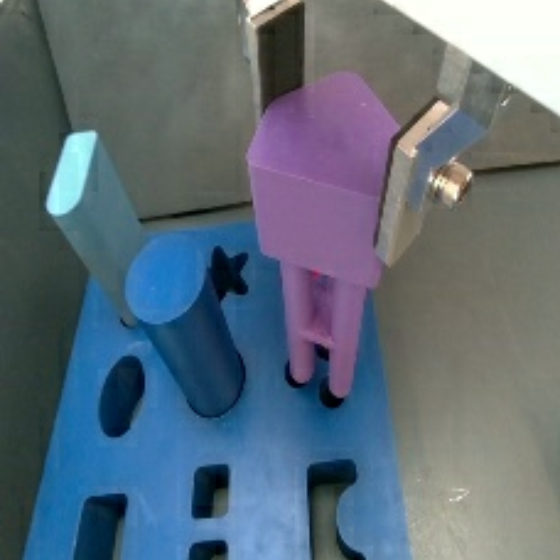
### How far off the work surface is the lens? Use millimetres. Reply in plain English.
It's 305 mm up.

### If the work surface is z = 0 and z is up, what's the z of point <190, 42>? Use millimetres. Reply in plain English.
It's 98 mm up.

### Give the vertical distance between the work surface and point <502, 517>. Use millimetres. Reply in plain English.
Its height is 0 mm.

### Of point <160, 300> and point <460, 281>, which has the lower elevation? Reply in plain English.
It's point <460, 281>.

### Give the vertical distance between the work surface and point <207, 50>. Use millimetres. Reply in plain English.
It's 93 mm up.

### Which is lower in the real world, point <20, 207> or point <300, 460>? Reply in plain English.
Point <300, 460> is lower.

